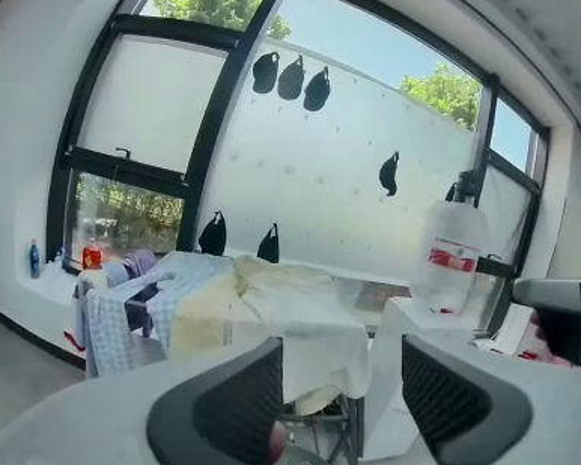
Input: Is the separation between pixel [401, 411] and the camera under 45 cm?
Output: no
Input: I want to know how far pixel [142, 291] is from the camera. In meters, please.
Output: 0.593 m
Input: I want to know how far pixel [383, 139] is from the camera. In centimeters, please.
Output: 123.9 cm
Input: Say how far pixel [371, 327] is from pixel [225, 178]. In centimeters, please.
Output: 132.6 cm
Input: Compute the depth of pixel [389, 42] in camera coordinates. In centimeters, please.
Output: 114.4 cm
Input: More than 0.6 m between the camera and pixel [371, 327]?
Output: yes
